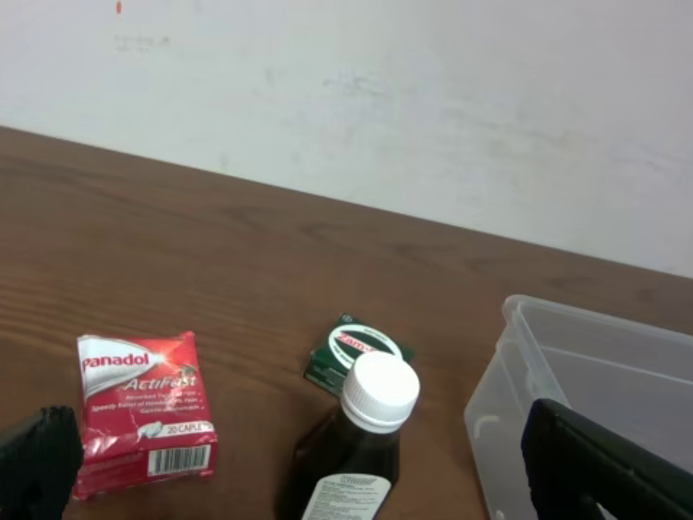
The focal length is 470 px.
The container at column 654, row 382, compared to the small green box at column 352, row 338, appears on the right side in the image.
the white cap at column 381, row 382 is the destination; in depth from the camera, the small green box at column 352, row 338 goes closer
The side of the image the container at column 654, row 382 must move toward to reach the white cap at column 381, row 382 is the left.
the depth move for the white cap at column 381, row 382 to reach the container at column 654, row 382, relative to the camera, is farther
